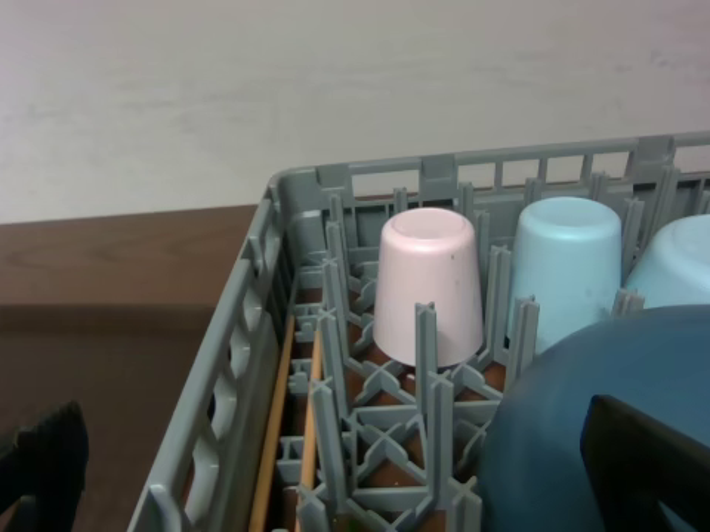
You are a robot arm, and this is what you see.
Q1. Please report the distance between the lens and the point at (410, 67). (Unit: cm) Tell me briefly.
A1. Close to 54.1 cm.

Q2. Which object has the greater depth, the point at (485, 445) or the point at (187, 356)? Tell me briefly.
A2. The point at (187, 356).

Q3. Can you estimate how far the point at (410, 67) is from the point at (383, 336), in cm? Answer in a sentence.
A3. I get 35.3 cm.

Q4. which one is more distant the point at (425, 371) or the point at (704, 398)
Answer in a sentence.
A4. The farther one is the point at (425, 371).

